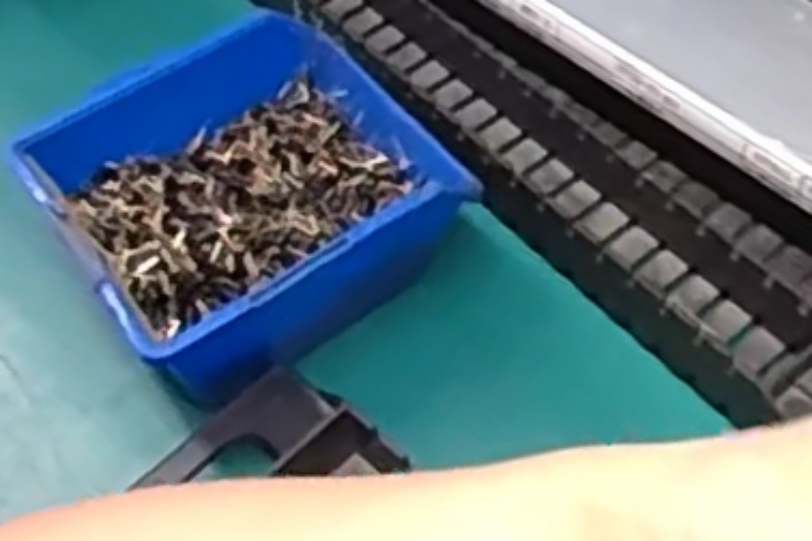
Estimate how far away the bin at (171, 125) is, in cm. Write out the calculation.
Edge pixels: (107, 313), (414, 118)
Real size ≈ 13.2 cm
Size in pixels = √((414 − 107)² + (313 − 118)²) = 364 px
Focal length ≈ 1240 px
Depth = focal length × real size ÷ size in pixels = 1240 × 13.2 ÷ 364 = 45.0 cm
